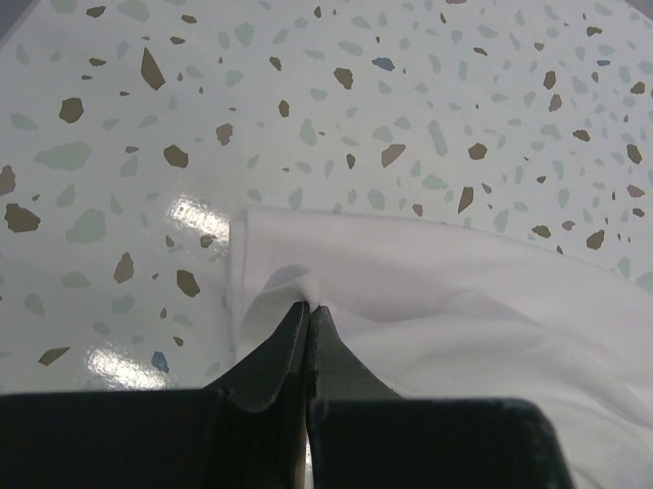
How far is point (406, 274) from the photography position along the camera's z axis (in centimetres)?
30.7

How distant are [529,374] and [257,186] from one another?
0.839 ft

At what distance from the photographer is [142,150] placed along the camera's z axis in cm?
28.1

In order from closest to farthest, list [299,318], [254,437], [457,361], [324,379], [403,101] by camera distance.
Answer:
[254,437] < [324,379] < [299,318] < [457,361] < [403,101]

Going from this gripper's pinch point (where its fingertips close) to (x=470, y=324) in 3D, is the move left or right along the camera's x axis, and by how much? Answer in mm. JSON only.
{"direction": "right", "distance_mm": 114}

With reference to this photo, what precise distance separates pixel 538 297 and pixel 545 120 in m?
0.17

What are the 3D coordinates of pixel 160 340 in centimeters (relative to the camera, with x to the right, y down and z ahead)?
(-11.7, 6.3, 26.9)

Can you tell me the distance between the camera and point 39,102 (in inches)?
10.60

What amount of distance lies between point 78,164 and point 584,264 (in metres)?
0.41

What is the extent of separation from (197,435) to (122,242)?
0.900ft

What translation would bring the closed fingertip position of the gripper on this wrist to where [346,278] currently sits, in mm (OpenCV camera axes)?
(18, -1, 150)

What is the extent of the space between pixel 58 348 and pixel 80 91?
6.97 inches

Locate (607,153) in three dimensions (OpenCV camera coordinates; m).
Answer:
(0.263, -0.091, 0.377)

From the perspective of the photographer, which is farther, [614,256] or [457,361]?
[614,256]

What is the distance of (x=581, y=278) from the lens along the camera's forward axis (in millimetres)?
339

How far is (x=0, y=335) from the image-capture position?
0.25m

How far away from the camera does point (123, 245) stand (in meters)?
0.27

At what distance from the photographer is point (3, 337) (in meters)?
0.25

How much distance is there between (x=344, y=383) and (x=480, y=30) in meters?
0.39

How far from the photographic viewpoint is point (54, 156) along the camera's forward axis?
267 millimetres

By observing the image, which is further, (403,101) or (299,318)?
(403,101)

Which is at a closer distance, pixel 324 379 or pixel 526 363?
pixel 324 379

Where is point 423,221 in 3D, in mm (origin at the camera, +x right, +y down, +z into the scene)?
(73, -21, 321)

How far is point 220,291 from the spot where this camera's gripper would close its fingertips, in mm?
152

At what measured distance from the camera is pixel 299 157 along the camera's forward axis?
307mm

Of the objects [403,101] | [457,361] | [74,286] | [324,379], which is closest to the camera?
[324,379]

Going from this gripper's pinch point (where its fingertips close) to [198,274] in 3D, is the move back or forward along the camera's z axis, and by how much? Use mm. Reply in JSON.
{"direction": "forward", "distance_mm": 132}
